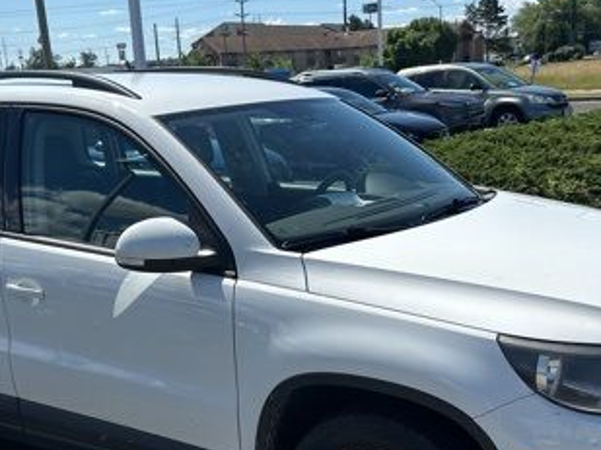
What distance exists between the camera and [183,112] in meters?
3.64

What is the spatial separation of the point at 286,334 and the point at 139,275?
0.66 metres

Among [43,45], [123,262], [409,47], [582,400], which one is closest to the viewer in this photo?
[582,400]

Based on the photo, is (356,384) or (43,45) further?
(43,45)

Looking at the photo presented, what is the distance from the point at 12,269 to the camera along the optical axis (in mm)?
3688

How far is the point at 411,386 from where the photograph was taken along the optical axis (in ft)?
9.00

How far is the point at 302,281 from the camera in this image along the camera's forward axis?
3.03m

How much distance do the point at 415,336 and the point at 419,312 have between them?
0.08 meters

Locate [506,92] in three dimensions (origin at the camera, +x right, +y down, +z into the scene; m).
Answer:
(4.75, -3.02, 22.03)

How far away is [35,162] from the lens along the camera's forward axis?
3.78 m

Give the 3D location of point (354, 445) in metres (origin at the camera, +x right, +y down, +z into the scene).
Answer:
(0.17, 0.69, 2.90)

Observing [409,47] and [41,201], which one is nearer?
[41,201]

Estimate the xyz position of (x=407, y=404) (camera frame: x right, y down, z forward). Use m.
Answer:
(0.33, 0.55, 2.86)

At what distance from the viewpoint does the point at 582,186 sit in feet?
36.0

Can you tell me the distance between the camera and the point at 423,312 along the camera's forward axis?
2.79 meters

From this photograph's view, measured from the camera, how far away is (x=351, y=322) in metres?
2.88

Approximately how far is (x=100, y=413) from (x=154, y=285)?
62cm

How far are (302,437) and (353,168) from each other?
4.08 feet

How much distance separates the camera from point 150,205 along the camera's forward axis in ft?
11.3

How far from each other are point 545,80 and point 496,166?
3998cm

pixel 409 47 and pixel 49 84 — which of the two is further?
pixel 409 47

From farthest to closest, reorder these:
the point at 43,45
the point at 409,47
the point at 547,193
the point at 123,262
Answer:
the point at 409,47, the point at 43,45, the point at 547,193, the point at 123,262

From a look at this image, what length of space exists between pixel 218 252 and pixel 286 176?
1.85 ft
